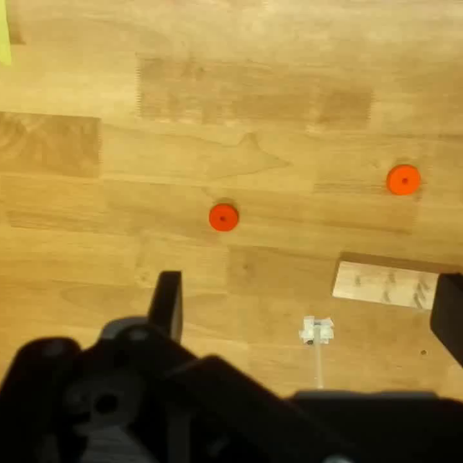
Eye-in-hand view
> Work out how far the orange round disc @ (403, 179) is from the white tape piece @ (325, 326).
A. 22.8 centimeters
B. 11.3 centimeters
A
